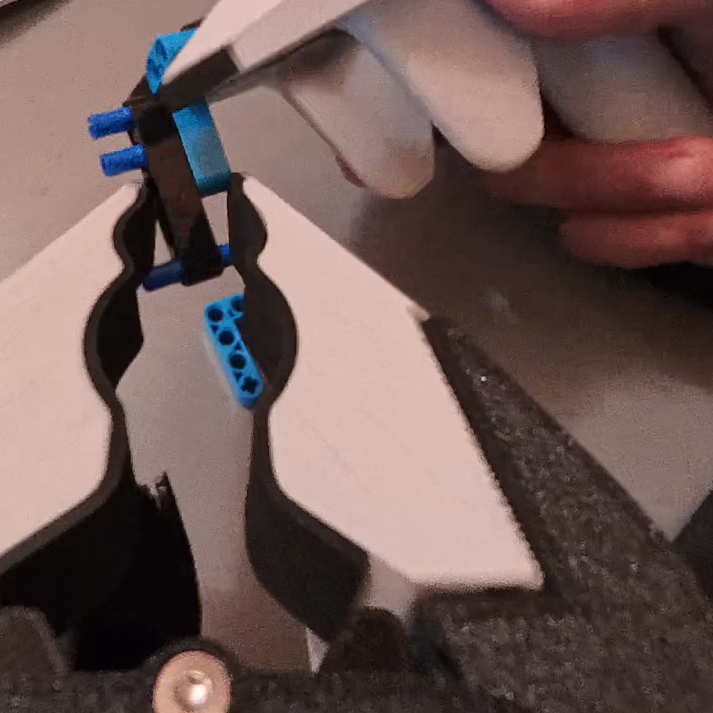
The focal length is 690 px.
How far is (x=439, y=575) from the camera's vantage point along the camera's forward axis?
2.80 inches

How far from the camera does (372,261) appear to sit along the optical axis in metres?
0.23

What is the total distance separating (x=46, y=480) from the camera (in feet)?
0.23

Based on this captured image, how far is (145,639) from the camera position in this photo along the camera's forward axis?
167 mm

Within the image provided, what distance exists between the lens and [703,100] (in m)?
0.19

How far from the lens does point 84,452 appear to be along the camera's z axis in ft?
0.24

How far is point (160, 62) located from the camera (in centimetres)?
12.3
